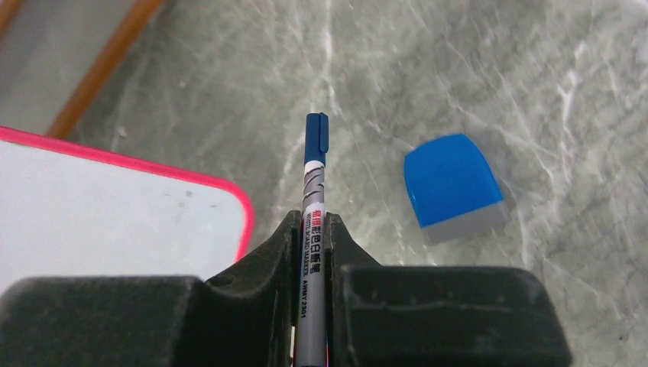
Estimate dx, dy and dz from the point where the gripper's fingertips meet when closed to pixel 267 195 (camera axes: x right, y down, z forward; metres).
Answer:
(-0.039, -0.009, 0.084)

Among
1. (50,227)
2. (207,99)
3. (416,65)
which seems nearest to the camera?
(50,227)

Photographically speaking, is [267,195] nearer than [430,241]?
No

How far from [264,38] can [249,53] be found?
16mm

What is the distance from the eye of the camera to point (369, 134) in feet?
0.68

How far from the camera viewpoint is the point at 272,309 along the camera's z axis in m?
0.07

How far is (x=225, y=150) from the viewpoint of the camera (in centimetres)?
25.0

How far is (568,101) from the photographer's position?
6.67 inches

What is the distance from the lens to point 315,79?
0.741ft

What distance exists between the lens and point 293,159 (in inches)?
8.96

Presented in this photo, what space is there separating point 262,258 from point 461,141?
0.12 m

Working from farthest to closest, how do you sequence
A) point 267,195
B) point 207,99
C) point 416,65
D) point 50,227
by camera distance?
point 207,99, point 267,195, point 416,65, point 50,227

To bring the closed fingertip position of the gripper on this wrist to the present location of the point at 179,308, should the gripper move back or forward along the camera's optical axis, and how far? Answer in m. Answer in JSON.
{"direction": "back", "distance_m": 0.114}

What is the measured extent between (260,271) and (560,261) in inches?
6.17

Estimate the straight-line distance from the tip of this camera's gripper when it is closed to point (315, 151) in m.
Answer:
0.04

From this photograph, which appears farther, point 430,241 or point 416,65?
point 416,65

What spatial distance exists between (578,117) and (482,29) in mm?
70

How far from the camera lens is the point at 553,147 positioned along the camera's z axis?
0.17m

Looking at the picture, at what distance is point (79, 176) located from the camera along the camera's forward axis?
0.15 m

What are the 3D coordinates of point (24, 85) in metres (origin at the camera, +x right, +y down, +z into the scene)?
(-0.331, -0.105, 0.355)

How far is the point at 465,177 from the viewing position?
0.17 meters

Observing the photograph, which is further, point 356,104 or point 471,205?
point 356,104

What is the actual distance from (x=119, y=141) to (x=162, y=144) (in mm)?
54

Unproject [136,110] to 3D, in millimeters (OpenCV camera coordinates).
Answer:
(-171, -63, 291)

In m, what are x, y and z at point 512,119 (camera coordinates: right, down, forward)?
(0.099, -0.034, 0.178)

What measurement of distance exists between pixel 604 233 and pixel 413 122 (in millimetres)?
111

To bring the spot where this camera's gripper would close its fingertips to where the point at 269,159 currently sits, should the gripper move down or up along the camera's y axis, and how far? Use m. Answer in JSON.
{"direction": "up", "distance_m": 0.035}
